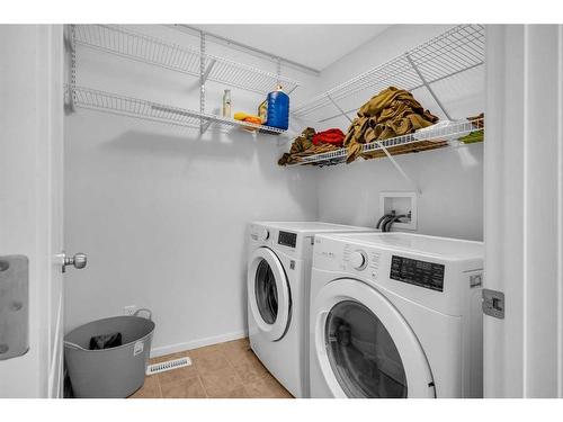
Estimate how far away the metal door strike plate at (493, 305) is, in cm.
50.1
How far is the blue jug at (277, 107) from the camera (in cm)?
198.6
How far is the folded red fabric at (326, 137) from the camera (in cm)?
194.5
